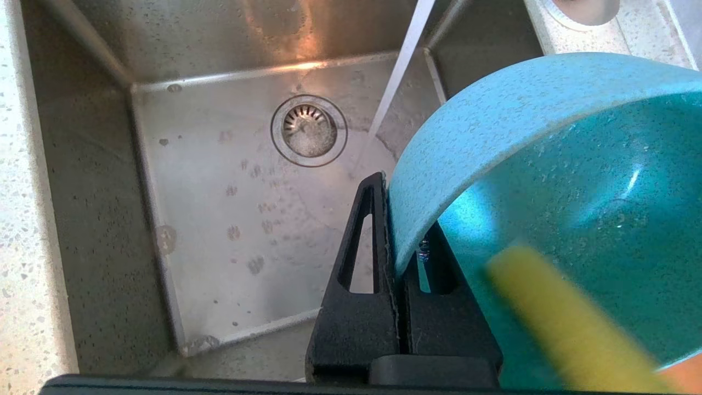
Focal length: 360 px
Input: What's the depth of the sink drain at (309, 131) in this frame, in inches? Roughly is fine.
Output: 21 inches
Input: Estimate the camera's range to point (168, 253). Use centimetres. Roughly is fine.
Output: 46 centimetres
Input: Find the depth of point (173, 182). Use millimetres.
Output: 474 millimetres
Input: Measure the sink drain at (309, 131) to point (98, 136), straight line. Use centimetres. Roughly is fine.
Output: 26 centimetres
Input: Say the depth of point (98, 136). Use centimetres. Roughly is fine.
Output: 36 centimetres
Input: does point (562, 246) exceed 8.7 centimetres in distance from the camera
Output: Yes
